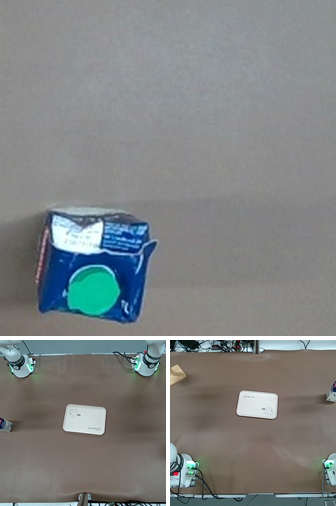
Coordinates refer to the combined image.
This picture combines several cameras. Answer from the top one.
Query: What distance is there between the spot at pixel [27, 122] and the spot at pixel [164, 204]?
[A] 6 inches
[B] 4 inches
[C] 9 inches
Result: [A] 6 inches
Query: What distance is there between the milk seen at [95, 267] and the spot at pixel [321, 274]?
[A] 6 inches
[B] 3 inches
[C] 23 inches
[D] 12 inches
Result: [D] 12 inches
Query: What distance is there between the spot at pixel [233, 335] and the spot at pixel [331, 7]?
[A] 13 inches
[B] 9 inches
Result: [A] 13 inches
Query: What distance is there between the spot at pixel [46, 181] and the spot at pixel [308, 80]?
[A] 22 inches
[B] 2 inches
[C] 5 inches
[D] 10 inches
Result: [D] 10 inches
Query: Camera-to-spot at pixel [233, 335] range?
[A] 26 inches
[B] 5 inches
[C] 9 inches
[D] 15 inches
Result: [A] 26 inches
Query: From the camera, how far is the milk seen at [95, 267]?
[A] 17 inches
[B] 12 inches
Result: [A] 17 inches
